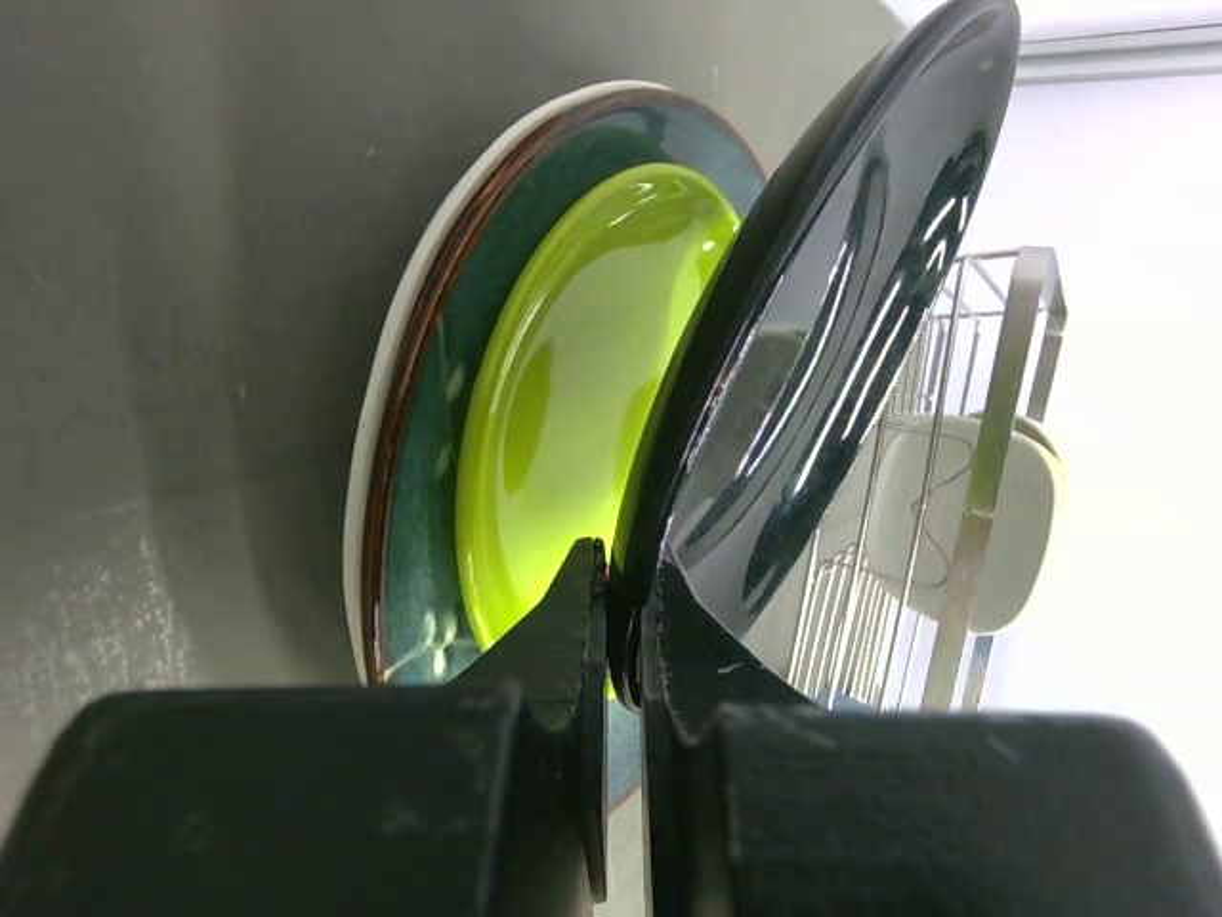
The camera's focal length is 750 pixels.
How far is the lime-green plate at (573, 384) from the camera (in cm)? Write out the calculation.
Actual size ≈ 12.1 cm
Edges: (475, 629), (660, 164)
Apparent size = √((660 − 475)² + (629 − 164)²) = 500 px
Distance from the camera = focal length × actual size / apparent size = 750 × 12.1 / 500 = 18.1 cm
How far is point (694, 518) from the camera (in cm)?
16.4
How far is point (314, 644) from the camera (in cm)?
17.2
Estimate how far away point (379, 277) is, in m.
0.17
